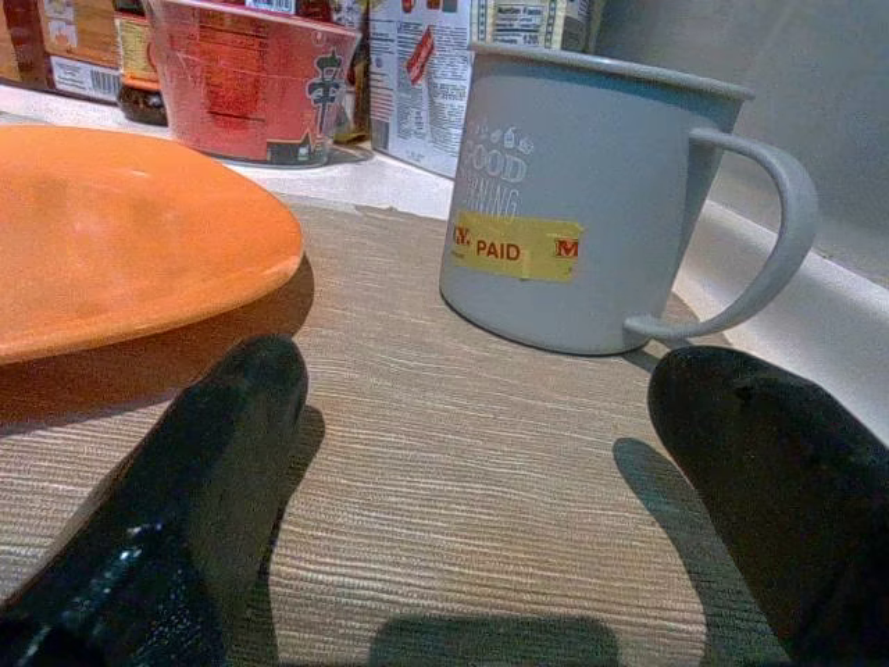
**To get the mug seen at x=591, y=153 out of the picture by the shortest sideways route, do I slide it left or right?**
Right

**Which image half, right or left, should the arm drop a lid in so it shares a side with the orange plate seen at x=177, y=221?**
Left

